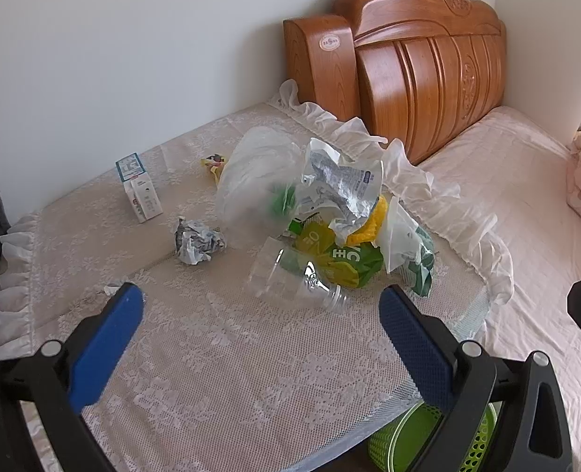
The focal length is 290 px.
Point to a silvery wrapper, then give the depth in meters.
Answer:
(336, 182), 0.295 meters

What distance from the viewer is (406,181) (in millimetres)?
419

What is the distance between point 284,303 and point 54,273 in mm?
356

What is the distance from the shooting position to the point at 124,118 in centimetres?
45.6

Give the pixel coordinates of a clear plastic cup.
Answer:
(289, 280)

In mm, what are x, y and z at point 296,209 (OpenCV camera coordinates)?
(7, -30, 326)

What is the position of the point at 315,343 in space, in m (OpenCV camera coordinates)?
(0.028, 0.113, 0.291)

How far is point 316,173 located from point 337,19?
0.446m

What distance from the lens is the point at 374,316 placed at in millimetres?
306

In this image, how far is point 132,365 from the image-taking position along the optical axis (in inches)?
10.59

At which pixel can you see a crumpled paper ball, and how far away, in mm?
(197, 243), 328 mm

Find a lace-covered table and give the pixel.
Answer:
(242, 374)

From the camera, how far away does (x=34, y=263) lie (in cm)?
34.7

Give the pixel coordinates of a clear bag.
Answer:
(256,182)

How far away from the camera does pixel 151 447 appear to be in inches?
8.38

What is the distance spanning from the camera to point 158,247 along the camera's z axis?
1.212ft

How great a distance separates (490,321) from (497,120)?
1.095 m

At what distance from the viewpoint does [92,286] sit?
12.91 inches

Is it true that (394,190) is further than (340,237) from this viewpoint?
Yes

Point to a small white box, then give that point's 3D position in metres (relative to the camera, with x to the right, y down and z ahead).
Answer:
(141, 194), at (-0.211, -0.057, 0.369)

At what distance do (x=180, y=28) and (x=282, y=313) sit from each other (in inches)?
20.16

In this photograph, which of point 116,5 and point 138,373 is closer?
point 138,373

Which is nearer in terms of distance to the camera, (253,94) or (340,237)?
(340,237)
